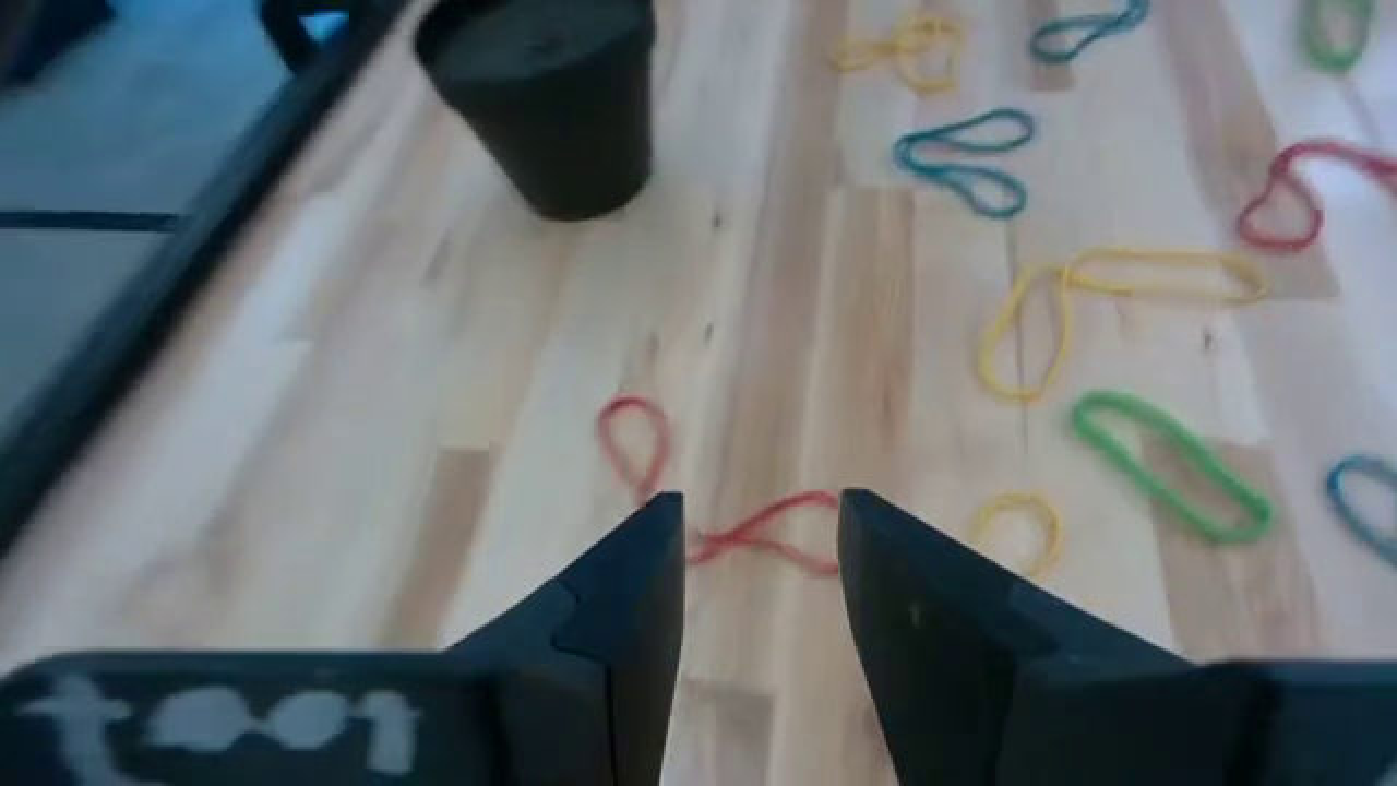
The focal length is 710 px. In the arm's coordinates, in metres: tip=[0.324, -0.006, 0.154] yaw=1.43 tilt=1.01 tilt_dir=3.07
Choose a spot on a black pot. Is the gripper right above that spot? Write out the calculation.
Black pot: at (535, 64)
Where the gripper would land: (789, 750)
Error right in the image ≈ -0.097 m
Error up in the image ≈ 0.280 m
Image right, in the arm's axes = (cos(yaw), sin(yaw)) = (cos(1.43), sin(1.43)) = (0.140, 0.990)
Image up, in the arm's axes = (-sin(yaw), cos(yaw)) = (-0.990, 0.140)
Move = error right × image right + error up × image up = -0.097 × (0.140, 0.990) + 0.280 × (-0.990, 0.140) = (-0.291, -0.057) m
Target = tip + move = (0.324, -0.006) + (-0.291, -0.057) = (0.033, -0.063) m
Distance to move = √((-0.291)² + (-0.057)²) = 0.297 m
Lined up (within 0.02 m)? 0.297 ≥ 0.02, so no
